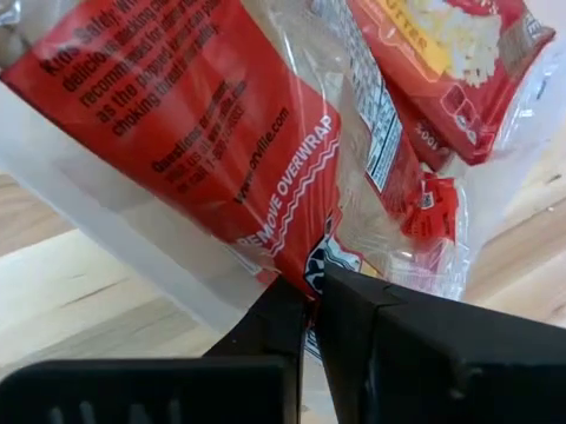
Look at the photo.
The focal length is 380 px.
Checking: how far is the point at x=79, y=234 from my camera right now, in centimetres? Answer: 17.1 centimetres
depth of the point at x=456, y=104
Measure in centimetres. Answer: 17.6 centimetres
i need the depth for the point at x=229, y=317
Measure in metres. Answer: 0.194 metres
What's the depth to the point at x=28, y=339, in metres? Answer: 0.159 metres
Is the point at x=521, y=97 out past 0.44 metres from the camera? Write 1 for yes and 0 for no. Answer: 0
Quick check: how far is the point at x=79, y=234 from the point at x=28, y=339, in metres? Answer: 0.049 metres
